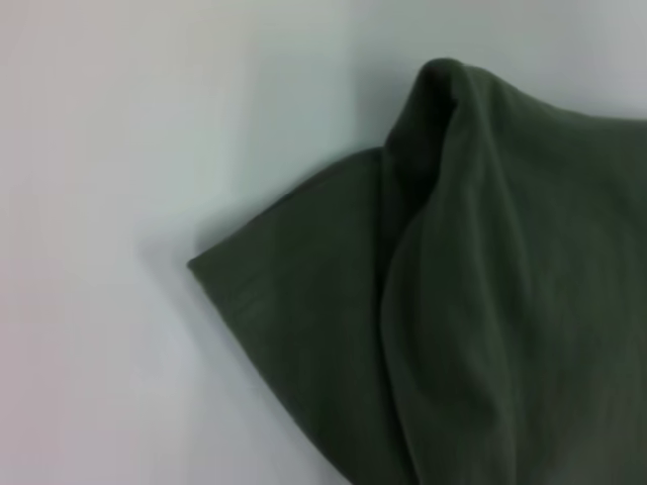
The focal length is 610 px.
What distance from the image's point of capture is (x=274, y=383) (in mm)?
235

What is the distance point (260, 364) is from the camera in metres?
0.23

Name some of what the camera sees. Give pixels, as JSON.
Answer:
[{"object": "shirt", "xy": [485, 302]}]

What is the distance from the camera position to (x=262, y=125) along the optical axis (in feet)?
0.79
